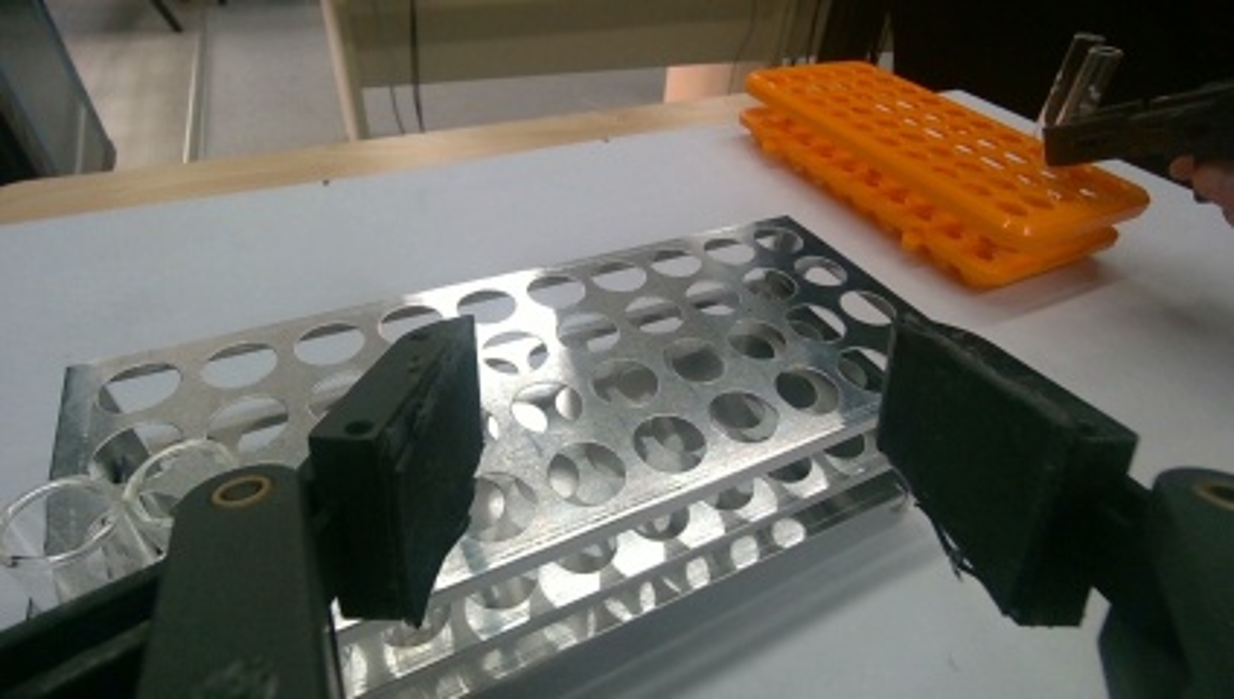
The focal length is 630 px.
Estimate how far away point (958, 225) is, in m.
0.363
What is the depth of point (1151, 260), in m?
0.396
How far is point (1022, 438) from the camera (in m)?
0.075
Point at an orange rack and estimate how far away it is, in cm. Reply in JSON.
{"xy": [926, 167], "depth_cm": 36.2}
